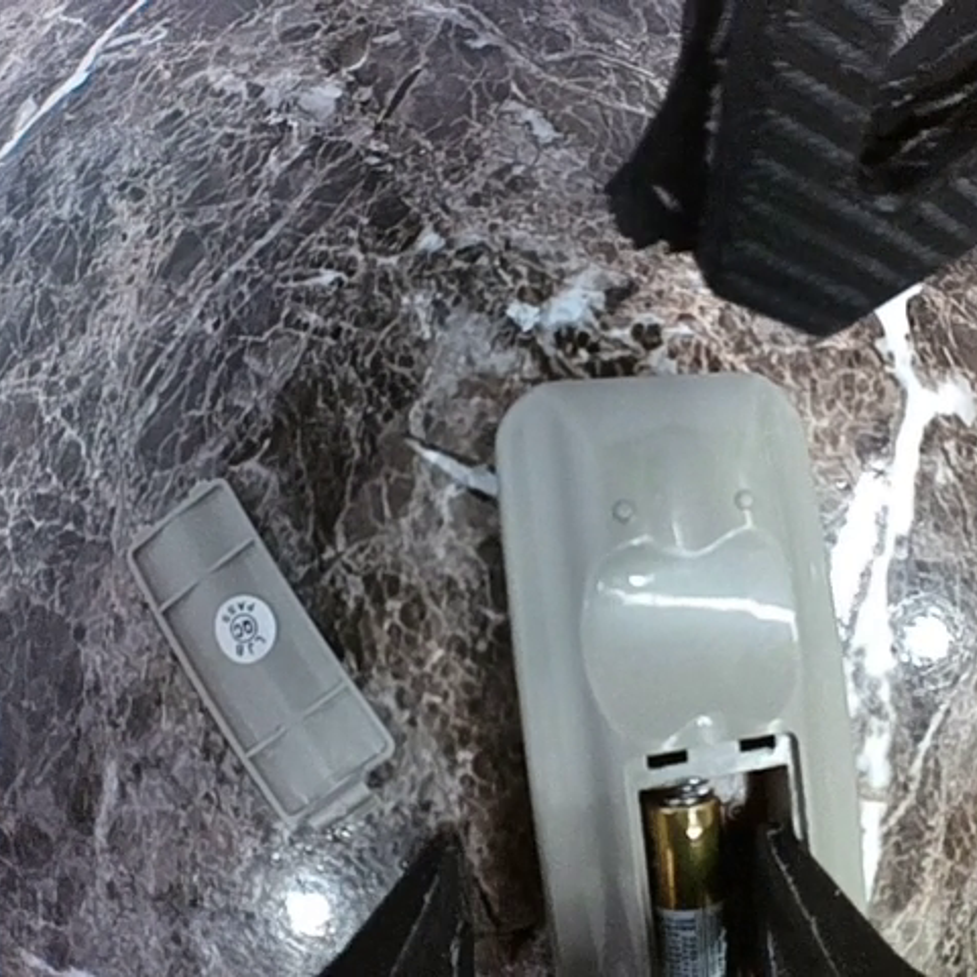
Query: Compute the left/right, up/down and forward/back components of the move to the remote control at [664, 591], in the hand frame.
(a) right: 0.7 cm, up: 3.7 cm, forward: 1.6 cm
(b) right: 0.7 cm, down: 3.7 cm, forward: 1.6 cm
Result: (a)
